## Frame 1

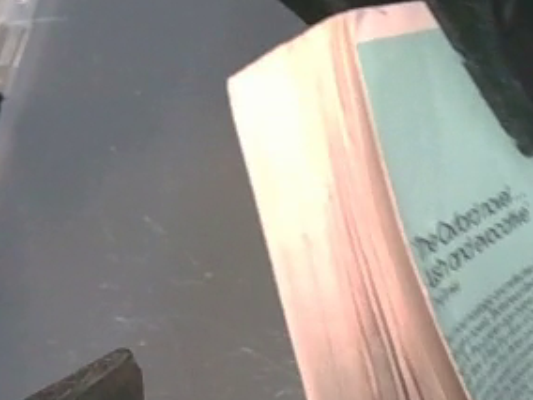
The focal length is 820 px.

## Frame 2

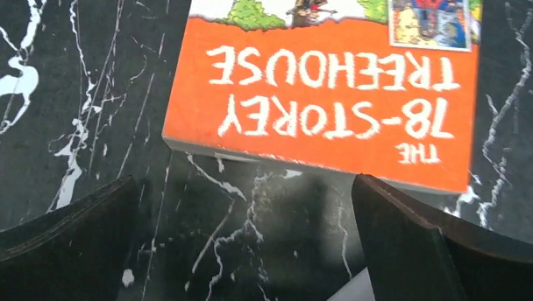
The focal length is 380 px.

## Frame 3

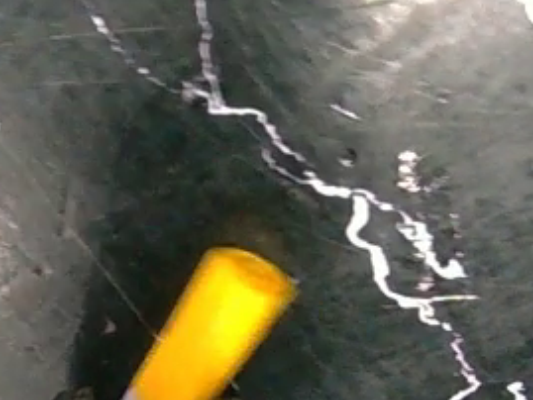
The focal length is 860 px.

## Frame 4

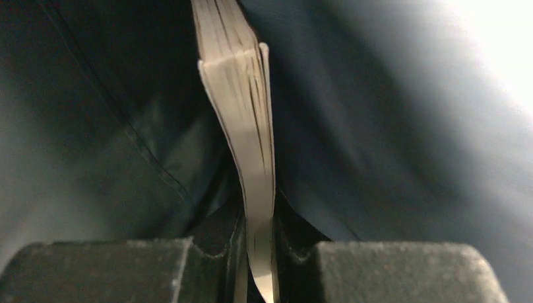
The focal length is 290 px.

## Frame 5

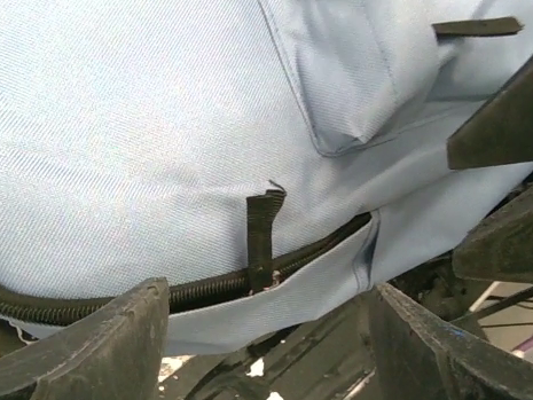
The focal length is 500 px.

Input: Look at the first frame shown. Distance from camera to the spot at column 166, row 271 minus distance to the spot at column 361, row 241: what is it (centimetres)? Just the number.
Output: 41.8
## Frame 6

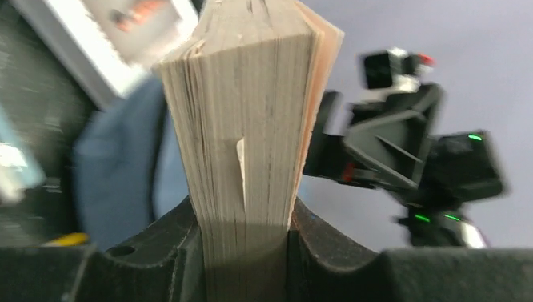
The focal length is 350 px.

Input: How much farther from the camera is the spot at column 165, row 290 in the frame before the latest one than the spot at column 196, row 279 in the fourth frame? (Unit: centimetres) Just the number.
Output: 11.6
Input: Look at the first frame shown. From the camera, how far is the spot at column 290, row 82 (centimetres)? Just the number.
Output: 16.4
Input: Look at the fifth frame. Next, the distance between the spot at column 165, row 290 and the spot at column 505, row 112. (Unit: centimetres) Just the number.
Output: 13.6
